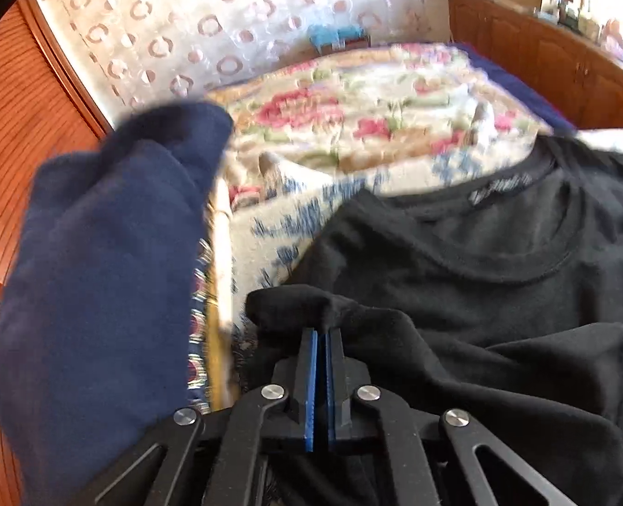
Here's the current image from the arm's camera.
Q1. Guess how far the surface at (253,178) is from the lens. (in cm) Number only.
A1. 61.8

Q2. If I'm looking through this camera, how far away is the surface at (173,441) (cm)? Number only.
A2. 5.2

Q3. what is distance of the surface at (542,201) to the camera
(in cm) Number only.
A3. 13.9

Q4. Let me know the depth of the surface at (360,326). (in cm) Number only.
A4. 11.1

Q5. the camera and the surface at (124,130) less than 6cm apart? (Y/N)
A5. N

